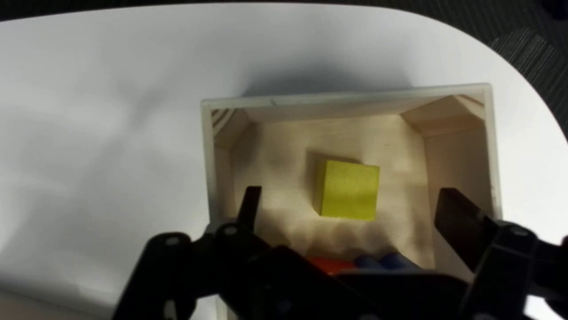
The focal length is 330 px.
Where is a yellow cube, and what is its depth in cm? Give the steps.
Location: (346, 180)
Endpoints: (343, 217), (349, 162)
Span in pixels = sqrt((349 - 343)^2 + (217 - 162)^2) = 55 px
Physical span ≈ 3.0 cm
Depth = focal length * physical span / span in pixels = 330 * 3.0 / 55 = 18.0 cm
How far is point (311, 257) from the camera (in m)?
0.200
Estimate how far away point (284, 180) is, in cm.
20.3
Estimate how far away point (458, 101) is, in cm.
15.0
